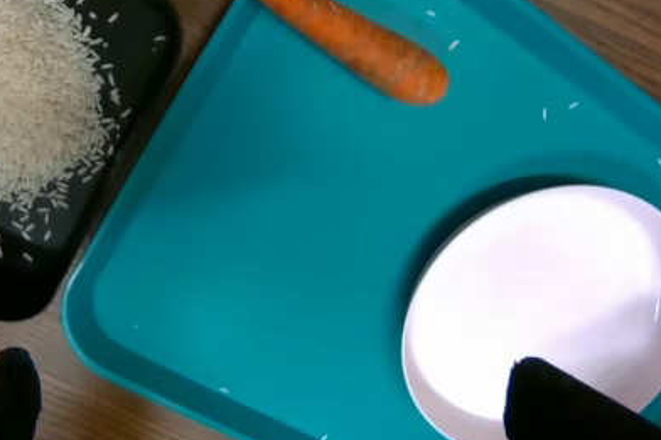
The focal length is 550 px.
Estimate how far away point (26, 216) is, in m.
0.30
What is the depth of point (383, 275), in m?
0.33
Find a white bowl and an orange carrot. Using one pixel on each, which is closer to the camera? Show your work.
White bowl: pixel (560, 282), depth ≈ 34.3 cm
Orange carrot: pixel (368, 48), depth ≈ 26.6 cm
Depths: 26.6 < 34.3
Closer to the camera: orange carrot
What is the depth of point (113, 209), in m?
0.30
